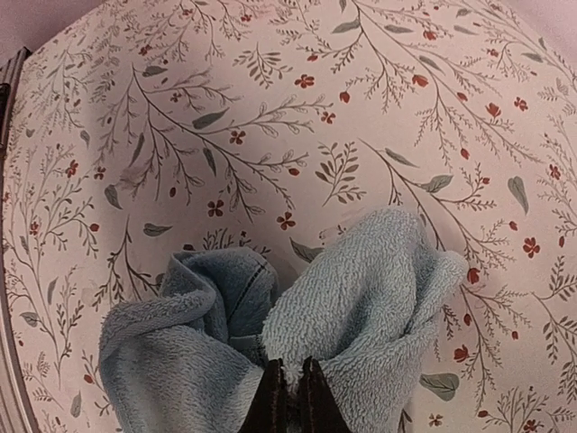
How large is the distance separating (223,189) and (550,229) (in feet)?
0.882

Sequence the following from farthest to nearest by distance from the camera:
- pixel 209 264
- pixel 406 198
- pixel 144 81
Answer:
pixel 144 81 > pixel 406 198 > pixel 209 264

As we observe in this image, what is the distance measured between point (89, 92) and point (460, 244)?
41.2 cm

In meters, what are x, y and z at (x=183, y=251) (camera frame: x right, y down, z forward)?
(-0.079, 0.027, 0.218)

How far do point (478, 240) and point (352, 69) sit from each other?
18.1 cm

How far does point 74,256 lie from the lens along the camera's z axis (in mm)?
230

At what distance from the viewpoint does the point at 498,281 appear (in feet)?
0.604

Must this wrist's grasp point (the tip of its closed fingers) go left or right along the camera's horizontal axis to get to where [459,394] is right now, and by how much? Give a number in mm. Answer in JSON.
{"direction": "right", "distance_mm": 115}

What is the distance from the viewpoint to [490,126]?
222 mm

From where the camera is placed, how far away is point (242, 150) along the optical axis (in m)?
0.240

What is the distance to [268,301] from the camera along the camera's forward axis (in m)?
0.162

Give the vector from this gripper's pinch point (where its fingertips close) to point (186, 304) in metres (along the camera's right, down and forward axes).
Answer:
(-0.049, -0.011, 0.038)

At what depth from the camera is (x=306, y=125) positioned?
9.45 inches

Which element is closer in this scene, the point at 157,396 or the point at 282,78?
the point at 157,396

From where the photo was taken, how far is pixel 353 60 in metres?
0.258

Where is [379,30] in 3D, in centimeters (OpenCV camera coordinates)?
(9.2, -19.0, 26.9)

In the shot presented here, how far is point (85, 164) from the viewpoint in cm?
26.0

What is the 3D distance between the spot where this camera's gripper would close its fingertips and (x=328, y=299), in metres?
0.034

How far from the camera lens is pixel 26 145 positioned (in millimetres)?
289

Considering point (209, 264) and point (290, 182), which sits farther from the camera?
point (290, 182)

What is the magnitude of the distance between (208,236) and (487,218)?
21.0 cm

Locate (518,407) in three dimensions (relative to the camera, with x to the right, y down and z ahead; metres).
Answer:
(0.169, 0.142, 0.151)

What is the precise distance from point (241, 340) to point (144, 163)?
180 millimetres

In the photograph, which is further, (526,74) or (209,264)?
(526,74)

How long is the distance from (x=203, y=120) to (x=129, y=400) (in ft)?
0.726

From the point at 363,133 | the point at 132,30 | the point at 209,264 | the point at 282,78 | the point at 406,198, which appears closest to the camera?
the point at 209,264

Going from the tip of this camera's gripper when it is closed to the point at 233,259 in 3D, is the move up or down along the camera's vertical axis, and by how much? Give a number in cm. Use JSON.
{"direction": "up", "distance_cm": 2.7}
